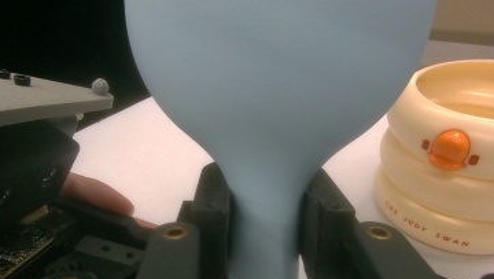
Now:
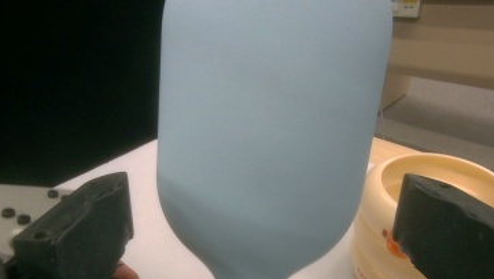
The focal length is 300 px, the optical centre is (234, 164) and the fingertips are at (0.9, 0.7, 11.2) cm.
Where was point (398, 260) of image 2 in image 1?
[441, 179]
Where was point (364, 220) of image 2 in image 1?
[394, 137]
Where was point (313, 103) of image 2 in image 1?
out of view
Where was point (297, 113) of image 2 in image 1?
out of view
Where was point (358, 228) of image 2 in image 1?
[386, 149]
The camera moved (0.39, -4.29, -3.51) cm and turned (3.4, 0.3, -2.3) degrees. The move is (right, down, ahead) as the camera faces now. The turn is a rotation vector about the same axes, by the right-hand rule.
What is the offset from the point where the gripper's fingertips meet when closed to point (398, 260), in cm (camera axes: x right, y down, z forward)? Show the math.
Same point in image 1: (441, 179)
Lens distortion: small
Corrected for the turn = (441, 179) rotated by (-3.4, -0.3, 2.3) degrees = (439, 205)
Shift in y = 205 − 260 = -55 px
Pixels from centre = 205 − 164 = 41 px
Depth = (focal length × move down − pixels from centre × move ahead) ÷ shift = (300 × (-4.29) − 41 × (-3.51)) ÷ (-55) = (-1287 − (-143.91)) ÷ (-55) = -1143.09 ÷ (-55) = 20.8 cm
Right of the camera ≈ 11.5 cm
Down from the camera ≈ 6.7 cm
Offset = (right, down, depth) − fingertips = (11.5, 6.7, 20.8) − (0.9, 0.7, 11.2) = (10.6, 6.0, 9.6) cm
Would closing now pinch that exact spot? no
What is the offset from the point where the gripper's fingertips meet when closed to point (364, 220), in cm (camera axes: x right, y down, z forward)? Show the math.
Same point in image 1: (394, 137)
Lens distortion: small
Corrected for the turn = (394, 137) rotated by (-3.4, -0.3, 2.3) degrees = (392, 161)
Shift in y = 161 − 220 = -59 px
Pixels from centre = 161 − 164 = -3 px
Depth = (focal length × move down − pixels from centre × move ahead) ÷ shift = (300 × (-4.29) − (-3) × (-3.51)) ÷ (-59) = (-1287 − 10.53) ÷ (-59) = -1297.53 ÷ (-59) = 22.0 cm
Right of the camera = (x − centre x) × depth ÷ focal length = (364 − 234) × 22.0 ÷ 300 = 9.5 cm
Down from the camera = (y − centre y) × depth ÷ focal length = (220 − 164) × 22.0 ÷ 300 = 4.1 cm
Offset = (right, down, depth) − fingertips = (9.5, 4.1, 22.0) − (0.9, 0.7, 11.2) = (8.6, 3.4, 10.8) cm
Would closing now pinch that exact spot? no
